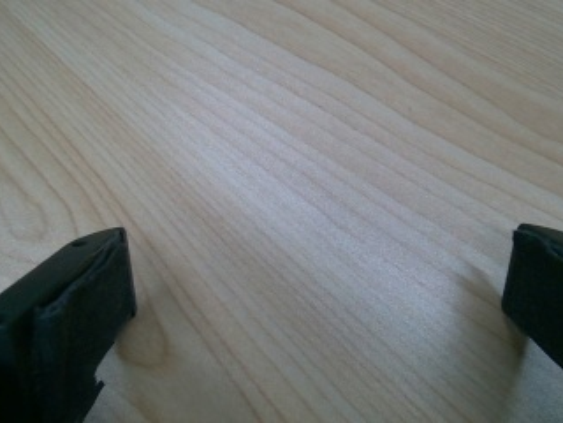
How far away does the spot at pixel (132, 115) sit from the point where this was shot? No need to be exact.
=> 12 cm
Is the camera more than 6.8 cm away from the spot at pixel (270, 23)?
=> yes
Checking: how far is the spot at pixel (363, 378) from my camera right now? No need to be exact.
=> 9 cm
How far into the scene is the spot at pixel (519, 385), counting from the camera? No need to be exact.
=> 9 cm
